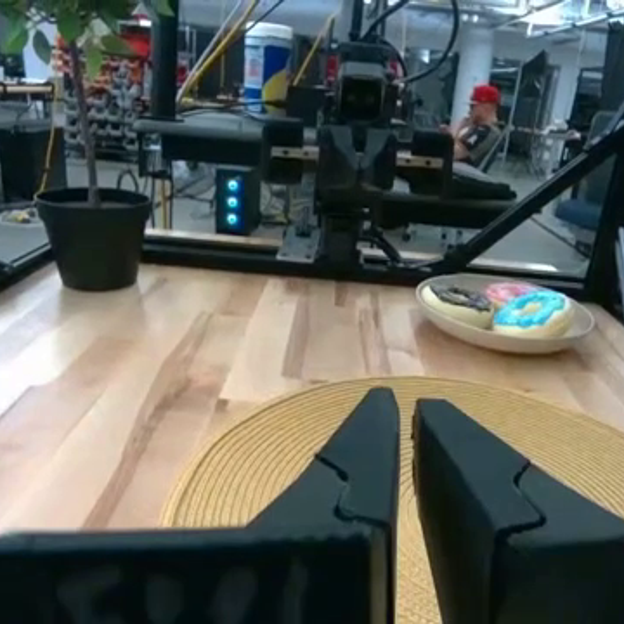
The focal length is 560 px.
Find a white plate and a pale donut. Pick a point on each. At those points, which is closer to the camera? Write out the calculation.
White plate: pixel (503, 344), depth ≈ 45.6 cm
Pale donut: pixel (456, 302), depth ≈ 50.4 cm
Comparison: 45.6 < 50.4
Closer to the camera: white plate
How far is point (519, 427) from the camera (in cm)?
35.7
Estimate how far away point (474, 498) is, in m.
0.067
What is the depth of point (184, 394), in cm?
35.6
